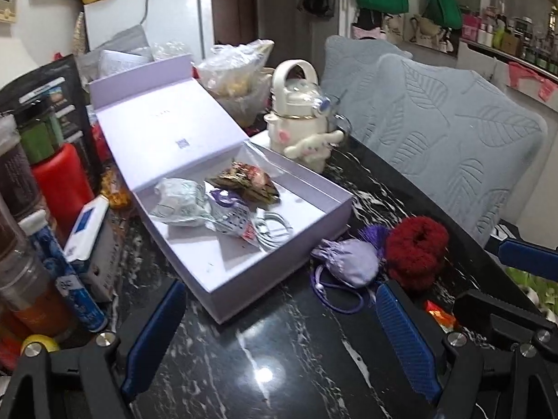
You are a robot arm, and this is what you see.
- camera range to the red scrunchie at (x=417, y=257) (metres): 0.282
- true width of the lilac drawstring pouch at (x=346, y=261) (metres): 0.067
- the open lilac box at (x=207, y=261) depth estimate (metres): 0.339
